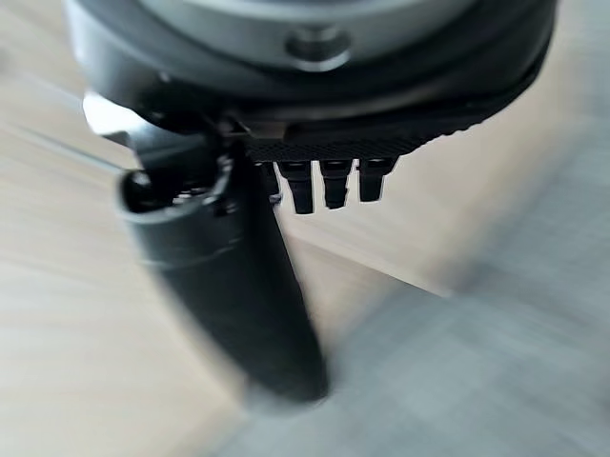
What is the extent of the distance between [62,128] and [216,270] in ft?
0.93

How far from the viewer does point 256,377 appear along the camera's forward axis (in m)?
0.09

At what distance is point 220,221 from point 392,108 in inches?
1.59

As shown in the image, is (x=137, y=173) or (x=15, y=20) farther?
(x=15, y=20)

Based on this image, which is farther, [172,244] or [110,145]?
[110,145]

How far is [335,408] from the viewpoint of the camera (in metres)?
0.68

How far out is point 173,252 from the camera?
63 mm

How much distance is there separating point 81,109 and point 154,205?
0.863 ft

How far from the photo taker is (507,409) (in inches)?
18.91

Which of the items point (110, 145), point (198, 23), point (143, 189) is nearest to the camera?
point (198, 23)

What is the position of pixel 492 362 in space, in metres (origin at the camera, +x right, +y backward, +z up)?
(0.333, -0.514, -0.220)

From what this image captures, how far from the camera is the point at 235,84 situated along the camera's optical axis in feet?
0.15

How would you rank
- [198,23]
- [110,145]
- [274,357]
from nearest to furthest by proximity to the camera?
[198,23], [274,357], [110,145]

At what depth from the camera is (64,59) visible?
0.22 meters

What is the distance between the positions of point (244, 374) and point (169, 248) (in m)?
0.05

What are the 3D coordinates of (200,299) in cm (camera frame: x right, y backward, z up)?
(-2.5, -7.0, -1.5)

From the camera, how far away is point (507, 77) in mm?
51

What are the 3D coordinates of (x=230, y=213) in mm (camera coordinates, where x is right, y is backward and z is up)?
(-16, -62, 5)

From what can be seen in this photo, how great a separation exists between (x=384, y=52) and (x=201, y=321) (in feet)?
0.23

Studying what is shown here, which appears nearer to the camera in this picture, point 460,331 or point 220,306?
point 220,306

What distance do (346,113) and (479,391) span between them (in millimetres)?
624

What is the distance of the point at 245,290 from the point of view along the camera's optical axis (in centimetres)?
7.1

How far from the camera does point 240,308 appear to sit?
74 millimetres
